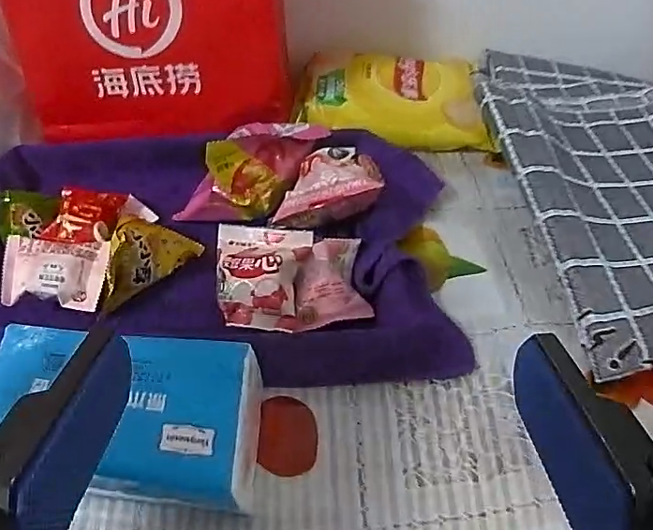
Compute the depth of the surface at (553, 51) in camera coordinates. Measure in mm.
Looks like 561 mm.

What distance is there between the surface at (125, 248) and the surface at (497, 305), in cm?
~25.0 cm

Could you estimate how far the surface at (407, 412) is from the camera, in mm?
About 337 mm.

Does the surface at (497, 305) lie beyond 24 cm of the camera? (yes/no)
Yes.

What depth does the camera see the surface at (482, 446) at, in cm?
Depth: 31.7 cm.

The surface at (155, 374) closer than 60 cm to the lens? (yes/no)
Yes.

